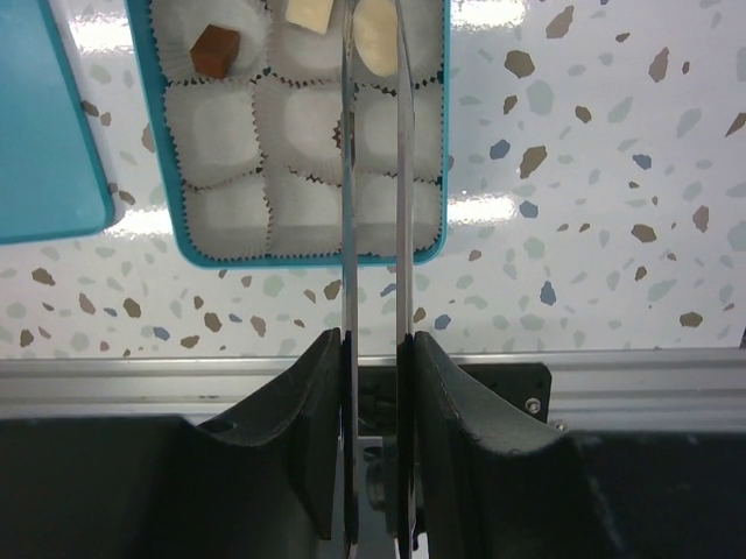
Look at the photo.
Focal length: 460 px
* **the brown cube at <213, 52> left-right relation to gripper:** left
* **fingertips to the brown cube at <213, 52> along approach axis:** 21cm
